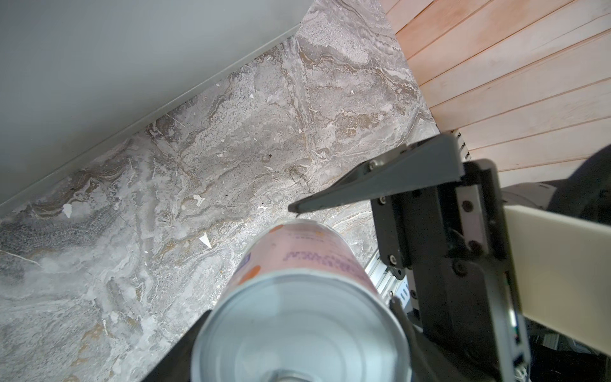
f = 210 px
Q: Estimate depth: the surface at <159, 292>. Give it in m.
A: 0.244 metres.
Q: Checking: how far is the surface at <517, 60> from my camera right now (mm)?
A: 433 millimetres.
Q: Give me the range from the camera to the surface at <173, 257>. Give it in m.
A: 0.252 metres.
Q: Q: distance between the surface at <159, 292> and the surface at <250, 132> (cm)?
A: 21.5 centimetres.
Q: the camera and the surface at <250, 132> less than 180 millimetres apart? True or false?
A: False.
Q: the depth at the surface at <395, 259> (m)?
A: 0.146 metres.
